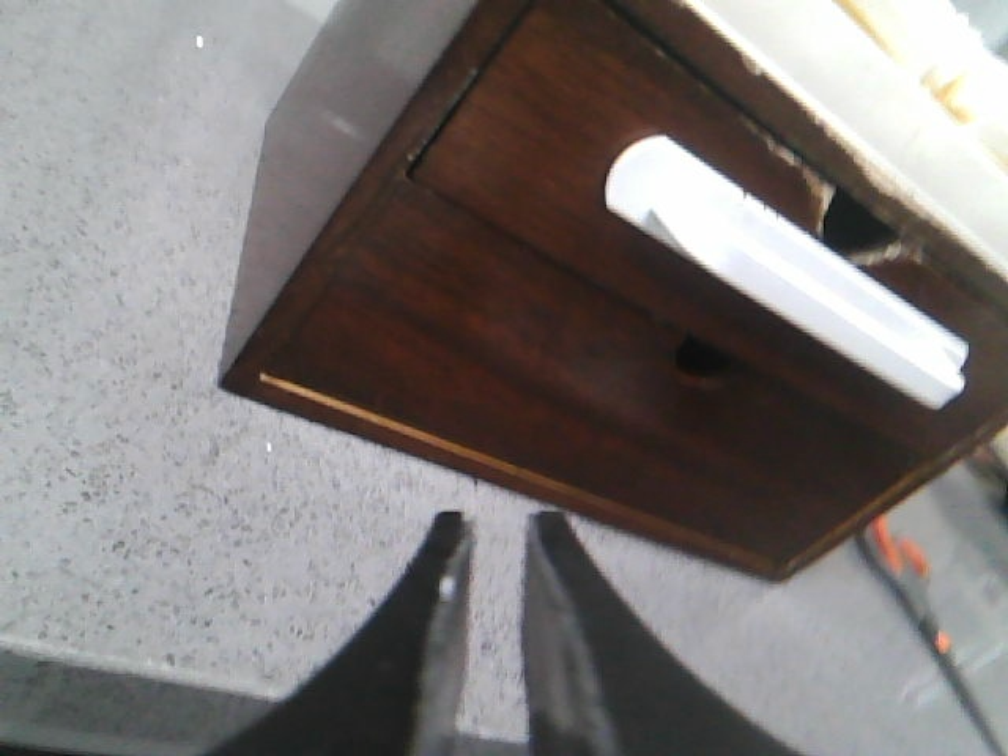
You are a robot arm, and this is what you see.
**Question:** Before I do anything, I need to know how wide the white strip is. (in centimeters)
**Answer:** 3.1

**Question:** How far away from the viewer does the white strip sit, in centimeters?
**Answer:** 29.2

